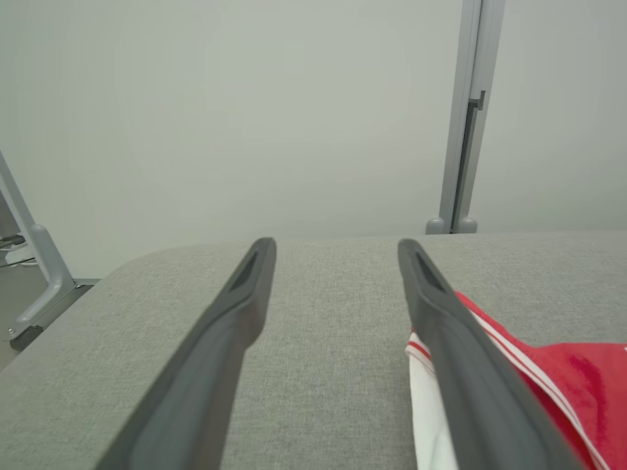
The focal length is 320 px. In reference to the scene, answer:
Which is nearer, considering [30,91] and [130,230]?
[30,91]

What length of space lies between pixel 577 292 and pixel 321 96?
514mm

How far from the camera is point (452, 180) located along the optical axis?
0.64 metres

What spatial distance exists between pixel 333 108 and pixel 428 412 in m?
0.56

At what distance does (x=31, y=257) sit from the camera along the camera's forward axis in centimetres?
113.9

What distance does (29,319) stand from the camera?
0.81 m

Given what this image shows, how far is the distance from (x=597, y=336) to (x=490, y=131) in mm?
475

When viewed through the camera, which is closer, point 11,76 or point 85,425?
point 85,425

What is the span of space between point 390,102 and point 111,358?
22.16 inches

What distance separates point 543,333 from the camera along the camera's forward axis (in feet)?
0.76

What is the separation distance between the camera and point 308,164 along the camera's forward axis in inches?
26.54

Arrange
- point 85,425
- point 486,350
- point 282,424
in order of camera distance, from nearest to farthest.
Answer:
1. point 486,350
2. point 282,424
3. point 85,425

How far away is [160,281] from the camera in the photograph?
1.242 ft

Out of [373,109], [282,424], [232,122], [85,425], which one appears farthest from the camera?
[232,122]

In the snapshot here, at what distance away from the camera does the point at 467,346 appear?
0.216 feet

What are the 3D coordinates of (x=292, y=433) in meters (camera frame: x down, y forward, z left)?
(0.122, 0.199, 0.012)

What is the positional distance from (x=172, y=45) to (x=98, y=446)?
2.079 ft

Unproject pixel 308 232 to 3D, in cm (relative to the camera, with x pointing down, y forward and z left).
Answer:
(-0.7, 75.9, 1.0)

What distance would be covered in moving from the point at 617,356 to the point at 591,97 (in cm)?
57.6

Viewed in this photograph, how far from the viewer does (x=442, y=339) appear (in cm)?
7.1

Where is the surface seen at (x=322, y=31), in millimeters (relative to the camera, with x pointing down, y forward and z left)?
(-357, 546, -15)

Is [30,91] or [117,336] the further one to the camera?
[30,91]

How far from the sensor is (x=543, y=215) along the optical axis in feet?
2.13
